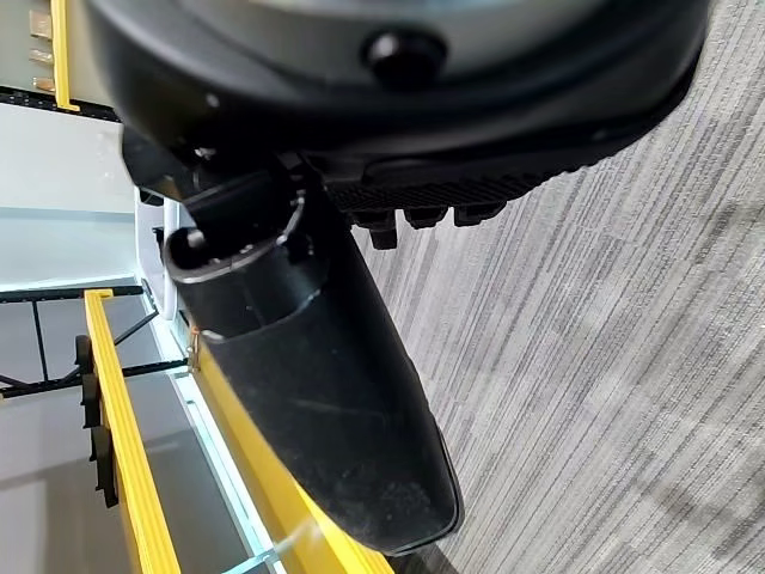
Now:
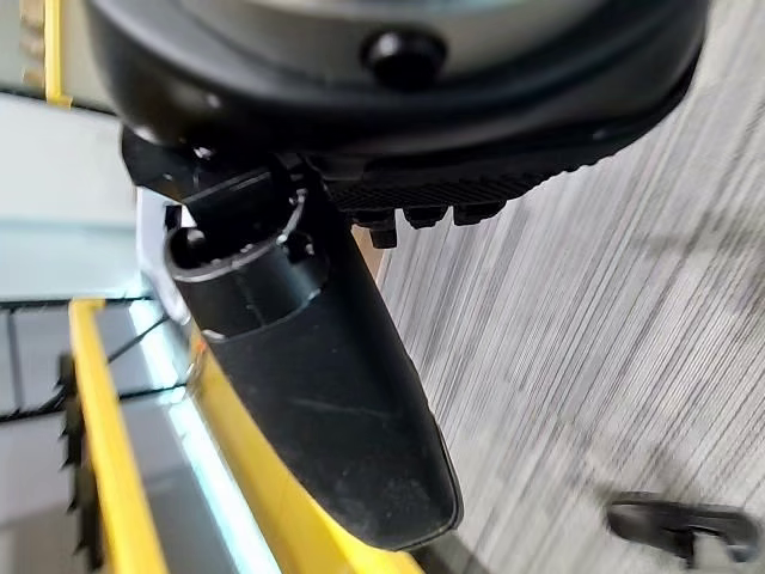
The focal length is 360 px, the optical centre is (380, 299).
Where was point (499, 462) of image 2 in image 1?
hidden
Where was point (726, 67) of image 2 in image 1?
hidden
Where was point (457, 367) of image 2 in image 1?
hidden
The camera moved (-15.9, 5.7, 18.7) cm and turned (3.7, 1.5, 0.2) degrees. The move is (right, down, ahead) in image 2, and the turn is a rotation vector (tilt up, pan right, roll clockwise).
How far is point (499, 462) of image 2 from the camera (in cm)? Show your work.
Match in image 1: hidden, so can't triangulate
Estimated depth ≈ 76.3 cm
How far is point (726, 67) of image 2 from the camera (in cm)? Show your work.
Match in image 1: hidden, so can't triangulate
Estimated depth ≈ 46.8 cm
